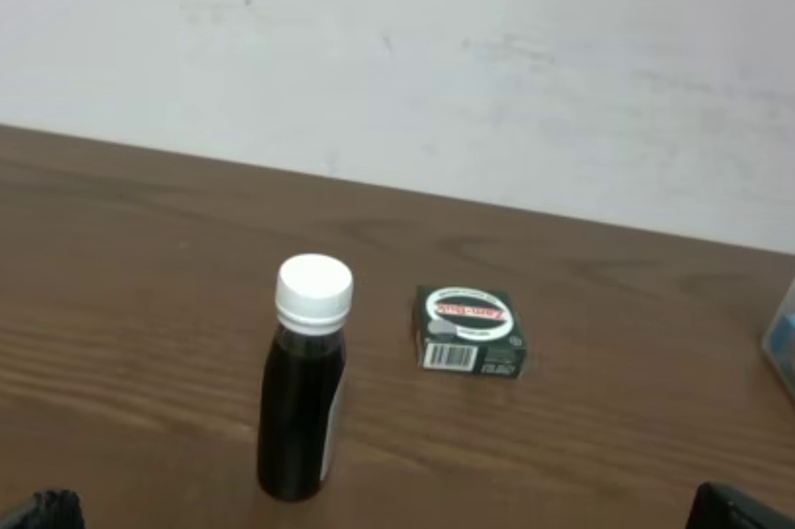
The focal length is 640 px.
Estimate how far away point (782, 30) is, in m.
0.512
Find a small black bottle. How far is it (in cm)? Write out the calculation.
Location: (303, 371)
Edges: (264, 372), (341, 383)
Size in pixels = √((341 - 264)² + (383 - 372)²) = 78 px
Physical size ≈ 3.2 cm
Distance = focal length × physical size / size in pixels = 640 × 3.2 / 78 = 26.3 cm
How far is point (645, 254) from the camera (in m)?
0.571
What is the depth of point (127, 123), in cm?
59.6
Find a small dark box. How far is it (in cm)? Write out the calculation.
Location: (469, 334)
Edges: (414, 324), (521, 336)
Size in pixels = √((521 - 414)² + (336 - 324)²) = 108 px
Physical size ≈ 6.5 cm
Distance = focal length × physical size / size in pixels = 640 × 6.5 / 108 = 38.5 cm
